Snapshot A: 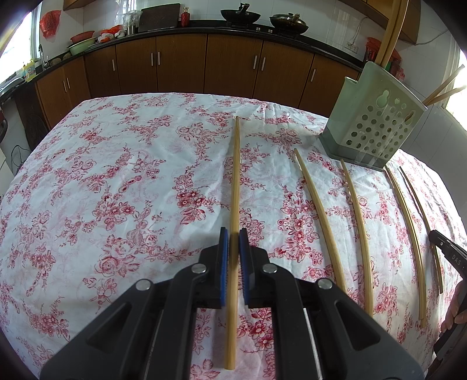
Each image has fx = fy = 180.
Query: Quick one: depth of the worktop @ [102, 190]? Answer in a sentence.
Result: Looking through the camera, the worktop @ [102, 190] is about 137 mm away.
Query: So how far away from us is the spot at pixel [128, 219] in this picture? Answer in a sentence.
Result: The spot at pixel [128, 219] lies at roughly 125 mm from the camera.
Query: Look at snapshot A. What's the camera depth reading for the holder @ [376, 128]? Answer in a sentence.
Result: The holder @ [376, 128] appears at a camera distance of 166 mm.
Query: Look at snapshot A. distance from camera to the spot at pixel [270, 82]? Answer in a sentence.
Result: The spot at pixel [270, 82] has a depth from the camera of 1114 mm.
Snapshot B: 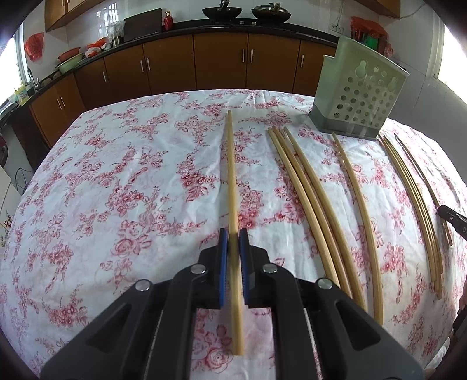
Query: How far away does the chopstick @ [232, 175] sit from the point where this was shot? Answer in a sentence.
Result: The chopstick @ [232, 175] sits 162 mm from the camera.
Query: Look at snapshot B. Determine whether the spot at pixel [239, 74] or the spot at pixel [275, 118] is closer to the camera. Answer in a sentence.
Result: For the spot at pixel [239, 74] versus the spot at pixel [275, 118], closer to the camera is the spot at pixel [275, 118].
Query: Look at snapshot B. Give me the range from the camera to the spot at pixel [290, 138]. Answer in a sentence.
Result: From the lens, the spot at pixel [290, 138] is about 201 mm away.
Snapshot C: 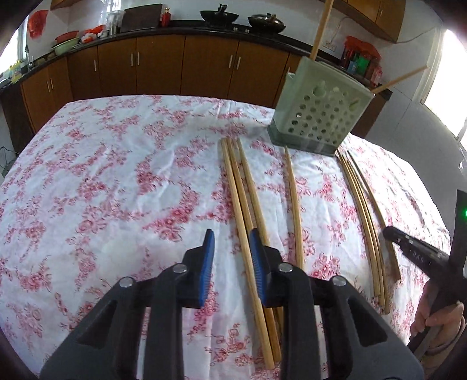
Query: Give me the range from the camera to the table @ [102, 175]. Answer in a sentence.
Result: The picture puts the table @ [102, 175] at a depth of 168 mm.
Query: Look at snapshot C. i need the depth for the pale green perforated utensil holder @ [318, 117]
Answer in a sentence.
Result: The depth at the pale green perforated utensil holder @ [318, 117] is 223 mm.
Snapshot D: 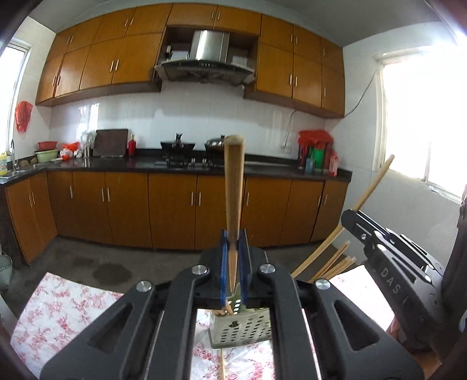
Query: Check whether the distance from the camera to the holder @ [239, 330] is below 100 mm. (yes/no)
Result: No.
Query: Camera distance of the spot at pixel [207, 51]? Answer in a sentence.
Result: The depth of the spot at pixel [207, 51] is 1241 mm.
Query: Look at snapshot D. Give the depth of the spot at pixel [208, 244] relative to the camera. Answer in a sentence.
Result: From where the picture was taken, the spot at pixel [208, 244] is about 1479 mm away.
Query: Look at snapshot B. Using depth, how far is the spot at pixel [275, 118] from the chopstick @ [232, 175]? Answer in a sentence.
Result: From the spot at pixel [275, 118] to the chopstick @ [232, 175] it is 129 mm.
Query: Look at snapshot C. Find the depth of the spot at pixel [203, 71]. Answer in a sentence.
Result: The spot at pixel [203, 71] appears at a camera distance of 1089 mm.
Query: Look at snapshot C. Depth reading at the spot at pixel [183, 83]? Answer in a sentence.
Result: The picture puts the spot at pixel [183, 83] at a depth of 1152 mm.
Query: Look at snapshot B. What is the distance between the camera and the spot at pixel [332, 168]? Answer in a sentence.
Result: Looking through the camera, the spot at pixel [332, 168] is about 177 mm away.
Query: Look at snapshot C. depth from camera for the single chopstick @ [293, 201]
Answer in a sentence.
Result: The depth of the single chopstick @ [293, 201] is 193 mm.
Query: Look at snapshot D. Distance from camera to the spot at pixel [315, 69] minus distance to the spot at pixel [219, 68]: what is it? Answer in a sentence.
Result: Measured from the camera, the spot at pixel [315, 69] sits behind the spot at pixel [219, 68] by 196 mm.
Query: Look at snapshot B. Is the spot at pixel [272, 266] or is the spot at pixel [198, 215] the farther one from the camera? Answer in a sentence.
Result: Between the spot at pixel [272, 266] and the spot at pixel [198, 215], the object deeper in the scene is the spot at pixel [198, 215].
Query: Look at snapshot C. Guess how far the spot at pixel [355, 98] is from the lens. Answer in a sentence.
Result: The picture puts the spot at pixel [355, 98] at a depth of 189 mm.
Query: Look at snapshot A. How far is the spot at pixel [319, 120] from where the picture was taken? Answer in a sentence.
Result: Relative to the camera, the spot at pixel [319, 120] sits at a depth of 283 mm.
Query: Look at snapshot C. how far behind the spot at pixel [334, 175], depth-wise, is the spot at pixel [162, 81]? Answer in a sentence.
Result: The depth gap between the spot at pixel [334, 175] and the farther spot at pixel [162, 81] is 866 mm.
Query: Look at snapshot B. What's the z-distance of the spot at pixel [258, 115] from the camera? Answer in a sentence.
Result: From where the picture was taken, the spot at pixel [258, 115] is about 238 mm away.
